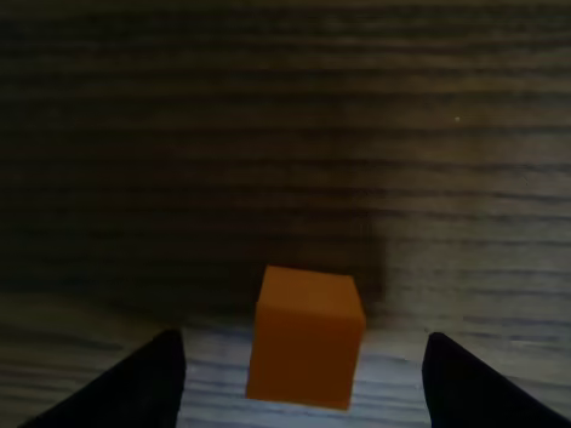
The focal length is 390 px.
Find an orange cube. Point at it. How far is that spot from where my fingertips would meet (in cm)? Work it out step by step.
Where the fingertips would meet: at (300, 356), depth ≈ 9.6 cm
Orange cube: at (309, 324), depth ≈ 9.3 cm
Ahead = object depth − fingertip depth = 9.3 − 9.6 = -0.3 cm
Right of the fingertips ≈ 0.2 cm
Down from the fingertips ≈ -0.9 cm
Straight-line distance = √(ahead² + right² + down²) = √((-0.3)² + 0.2² + (-0.9)²) = 1.0 cm
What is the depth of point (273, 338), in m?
0.09
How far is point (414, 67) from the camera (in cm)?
10.6
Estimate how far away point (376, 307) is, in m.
0.12
